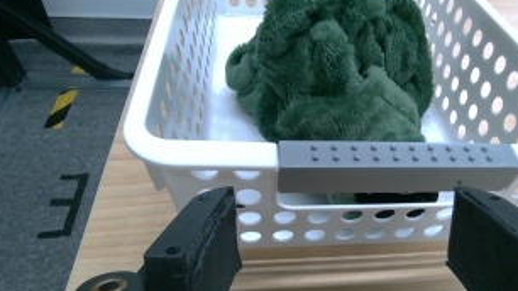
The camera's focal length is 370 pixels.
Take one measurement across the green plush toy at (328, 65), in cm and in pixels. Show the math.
Physical span ≈ 12.7 cm
Edge pixels: (227, 65), (430, 65)
Span in the image = 430 − 227 = 203 px
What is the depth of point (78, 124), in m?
1.081
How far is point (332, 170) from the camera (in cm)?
11.3
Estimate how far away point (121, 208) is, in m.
0.184
